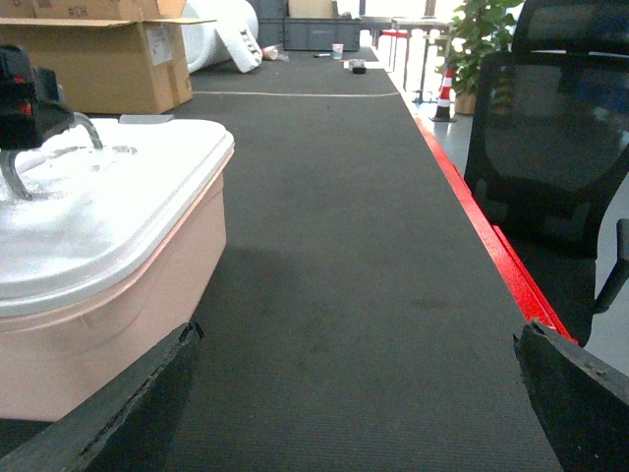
how far left or right do the fingers have to go to be in line with the box at [107, 295]
[1] left: 13 cm
[2] right: 13 cm
1

How far must you still advance to be level with the box at [107, 295]?
[1] 11 cm
[2] 16 cm
1

